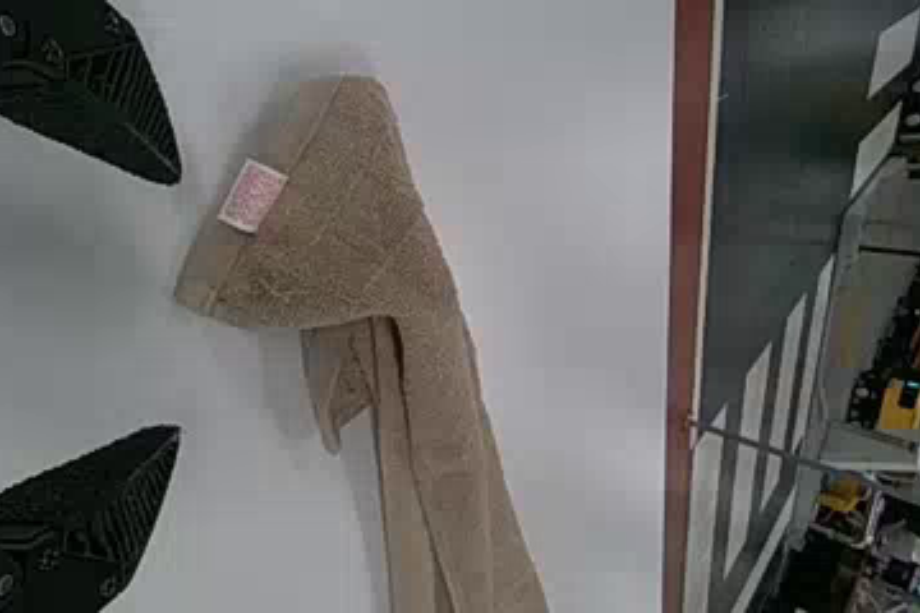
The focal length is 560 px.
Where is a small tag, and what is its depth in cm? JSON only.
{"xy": [261, 182], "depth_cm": 22.3}
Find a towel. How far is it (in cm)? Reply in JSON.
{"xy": [336, 274], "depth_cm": 24.7}
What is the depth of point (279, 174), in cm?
22.7
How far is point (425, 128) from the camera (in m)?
0.297
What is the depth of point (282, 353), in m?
0.268
